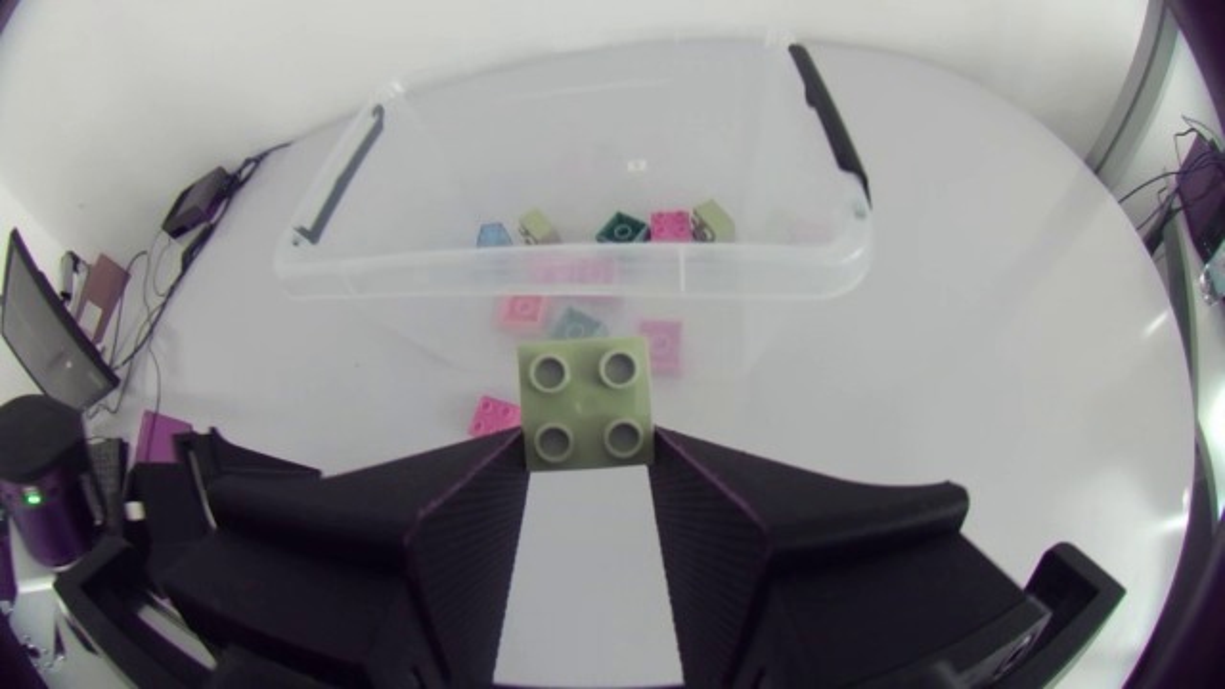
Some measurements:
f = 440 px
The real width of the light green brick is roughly 0.030 m.
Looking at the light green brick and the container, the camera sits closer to the light green brick.
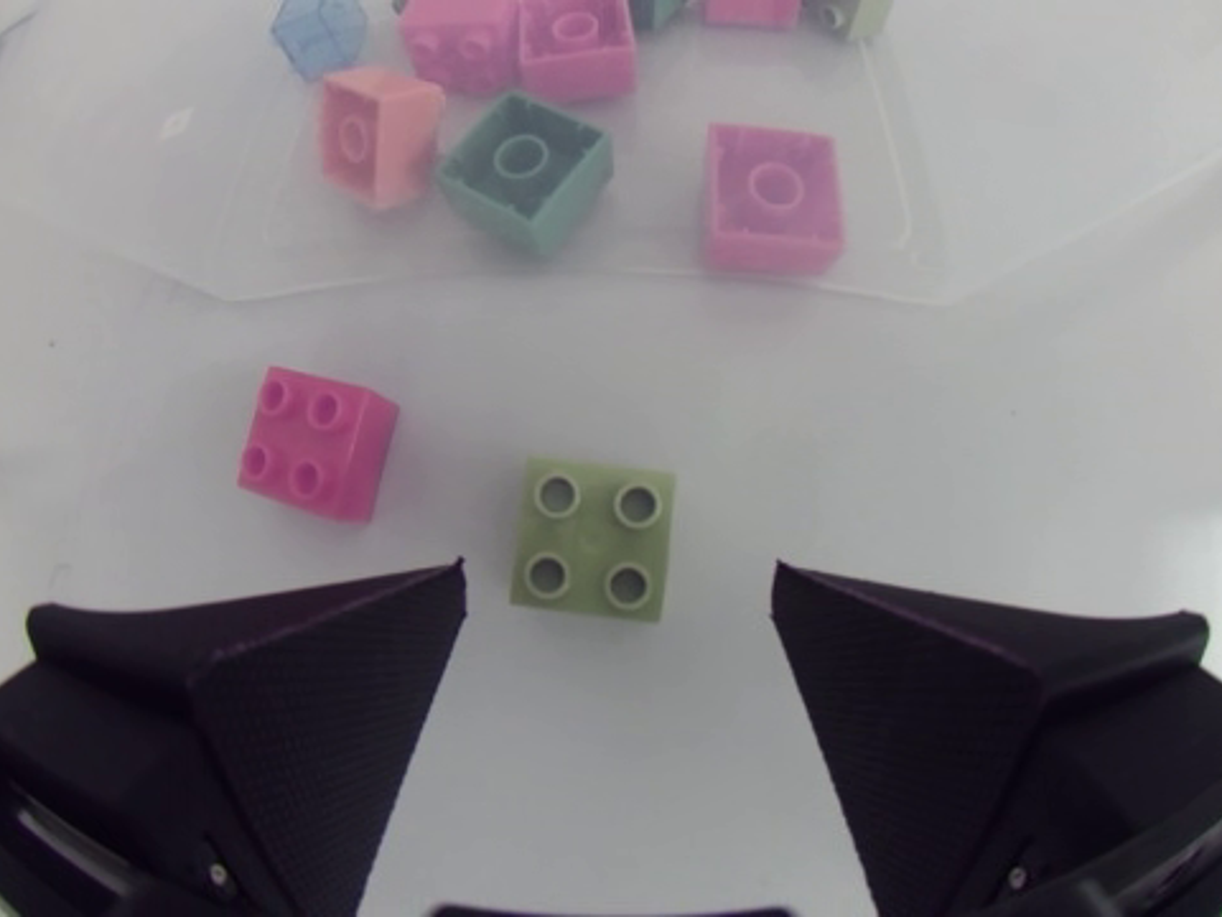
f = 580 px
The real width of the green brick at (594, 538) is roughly 0.030 m.
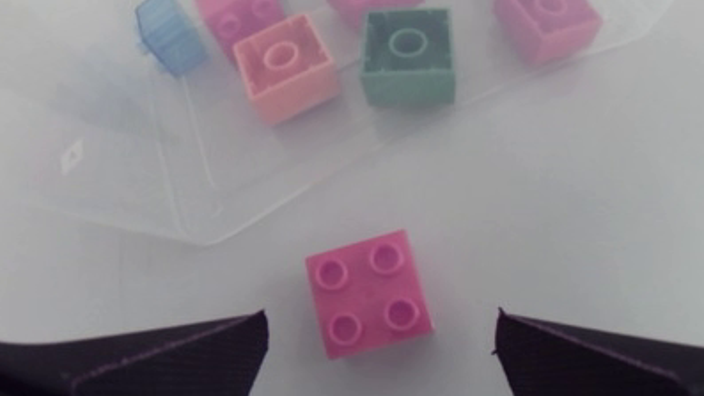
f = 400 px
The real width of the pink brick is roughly 0.031 m.
